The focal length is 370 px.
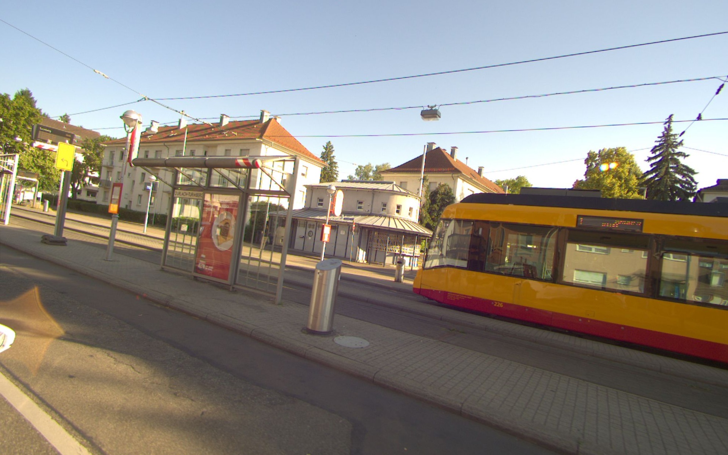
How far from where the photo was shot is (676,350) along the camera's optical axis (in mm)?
7533

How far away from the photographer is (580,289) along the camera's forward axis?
27.8 ft

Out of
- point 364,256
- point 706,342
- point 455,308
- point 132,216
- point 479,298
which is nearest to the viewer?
point 706,342

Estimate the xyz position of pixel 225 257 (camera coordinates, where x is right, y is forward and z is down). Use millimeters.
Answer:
(-2947, 7873, 394)

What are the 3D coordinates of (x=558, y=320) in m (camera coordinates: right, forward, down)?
(4.46, 8.65, 1.85)

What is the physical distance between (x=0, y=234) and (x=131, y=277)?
316 inches

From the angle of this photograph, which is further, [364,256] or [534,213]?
[364,256]

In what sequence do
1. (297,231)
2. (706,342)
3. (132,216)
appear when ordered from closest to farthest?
(706,342)
(297,231)
(132,216)

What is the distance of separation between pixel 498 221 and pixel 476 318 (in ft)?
8.07

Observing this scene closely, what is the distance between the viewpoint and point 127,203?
173ft

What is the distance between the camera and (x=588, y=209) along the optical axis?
8.68m

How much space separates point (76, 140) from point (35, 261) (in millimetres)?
89942

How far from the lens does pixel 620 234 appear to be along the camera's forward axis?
26.9 ft

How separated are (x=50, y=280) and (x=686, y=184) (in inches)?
1996

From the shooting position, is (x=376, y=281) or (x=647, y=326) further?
(x=376, y=281)

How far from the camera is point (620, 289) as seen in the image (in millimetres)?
8076

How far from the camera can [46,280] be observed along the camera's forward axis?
274 inches

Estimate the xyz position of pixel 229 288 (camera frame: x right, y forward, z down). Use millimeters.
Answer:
(-2944, 8120, 1056)

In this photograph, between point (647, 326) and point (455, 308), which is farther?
point (455, 308)

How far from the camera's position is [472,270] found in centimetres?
975

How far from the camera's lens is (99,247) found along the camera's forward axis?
13610mm

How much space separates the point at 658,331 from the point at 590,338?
4.28 feet

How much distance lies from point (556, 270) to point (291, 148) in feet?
124
